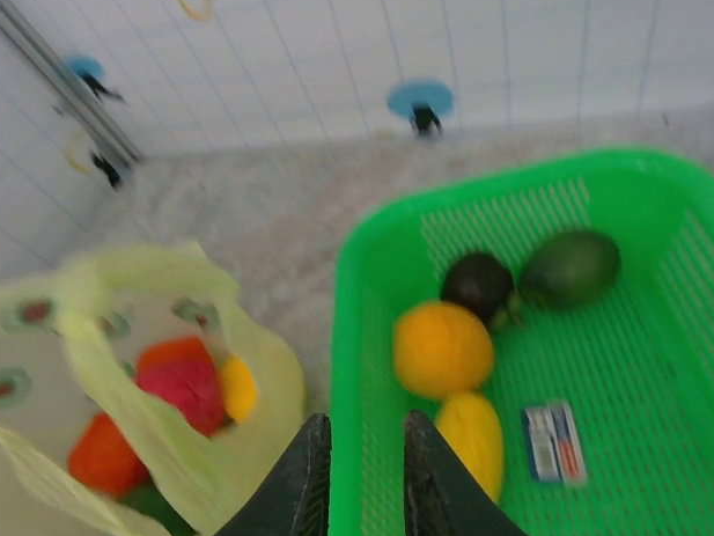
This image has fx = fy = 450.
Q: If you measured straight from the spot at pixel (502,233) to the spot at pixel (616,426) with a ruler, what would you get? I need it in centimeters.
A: around 16.7 centimeters
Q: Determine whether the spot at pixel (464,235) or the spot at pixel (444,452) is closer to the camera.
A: the spot at pixel (444,452)
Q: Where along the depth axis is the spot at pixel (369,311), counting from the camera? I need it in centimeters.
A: around 35.1 centimeters
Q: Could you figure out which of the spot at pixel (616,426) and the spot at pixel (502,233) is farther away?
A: the spot at pixel (502,233)
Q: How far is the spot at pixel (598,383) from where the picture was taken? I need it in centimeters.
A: around 32.7 centimeters
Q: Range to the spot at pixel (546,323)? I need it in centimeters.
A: around 37.0 centimeters
